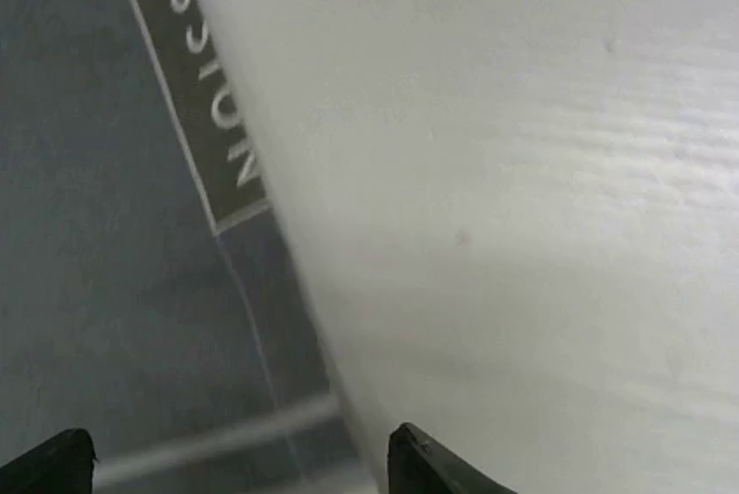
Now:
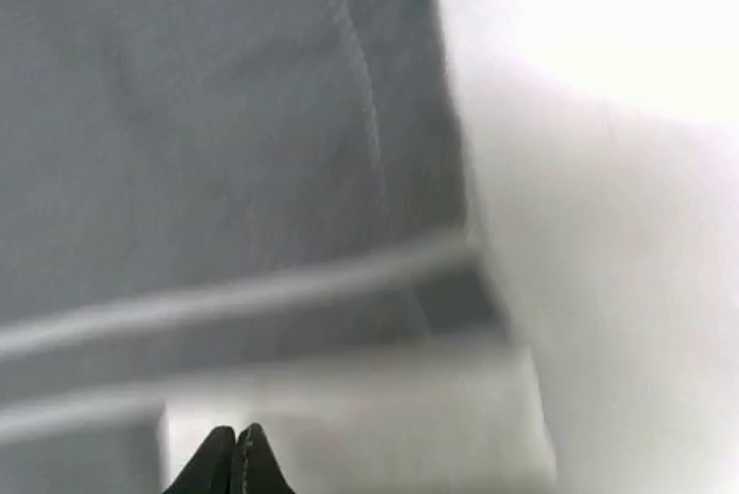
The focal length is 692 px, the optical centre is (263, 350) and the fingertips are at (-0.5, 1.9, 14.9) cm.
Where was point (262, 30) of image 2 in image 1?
[170, 268]
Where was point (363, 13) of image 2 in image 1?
[241, 260]
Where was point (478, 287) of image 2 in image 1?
[344, 431]
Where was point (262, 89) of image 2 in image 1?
[172, 307]
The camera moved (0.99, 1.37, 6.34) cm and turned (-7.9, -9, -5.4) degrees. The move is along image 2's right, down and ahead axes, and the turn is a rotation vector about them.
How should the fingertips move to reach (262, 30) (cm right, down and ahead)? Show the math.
Match in image 1: (170, 268)
Lens distortion: small
With the camera's turn undone = (170, 268) rotated by (7.9, 9, 5.4) degrees = (291, 167)
Shift in y = 167 - 30 = 137 px
Pixels from centre = 167 - 350 = -183 px
Depth = (focal length · move down - pixels from centre · move ahead) / shift = (692 · 1.37 - (-183) · 6.34) / 137 = (948.04 - (-1160.22)) / 137 = 2108.26 / 137 = 15.4 cm
Right of the camera = (x - centre x) · depth / focal length = (262 - 263) · 15.4 / 692 = 0.0 cm
Down from the camera = (y - centre y) · depth / focal length = (30 - 350) · 15.4 / 692 = -7.1 cm
From the fingertips = (right, down, depth) - fingertips = (0.0, -7.1, 15.4) - (-0.5, 1.9, 14.9) = (0.5, -9.0, 0.5) cm
If I closed now, would that point be between the fingertips? no
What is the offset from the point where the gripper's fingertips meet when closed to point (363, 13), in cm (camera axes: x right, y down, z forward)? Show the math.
Match in image 1: (241, 260)
Lens distortion: small
With the camera's turn undone = (241, 260) rotated by (7.9, 9, 5.4) degrees = (365, 163)
Shift in y = 163 - 13 = 150 px
Pixels from centre = 163 - 350 = -187 px
Depth = (focal length · move down - pixels from centre · move ahead) / shift = (692 · 1.37 - (-187) · 6.34) / 150 = (948.04 - (-1185.58)) / 150 = 2133.62 / 150 = 14.2 cm
Right of the camera = (x - centre x) · depth / focal length = (363 - 263) · 14.2 / 692 = 2.1 cm
Down from the camera = (y - centre y) · depth / focal length = (13 - 350) · 14.2 / 692 = -6.9 cm
From the fingertips = (right, down, depth) - fingertips = (2.1, -6.9, 14.2) - (-0.5, 1.9, 14.9) = (2.6, -8.8, -0.7) cm
If I closed now, would that point be between the fingertips? no
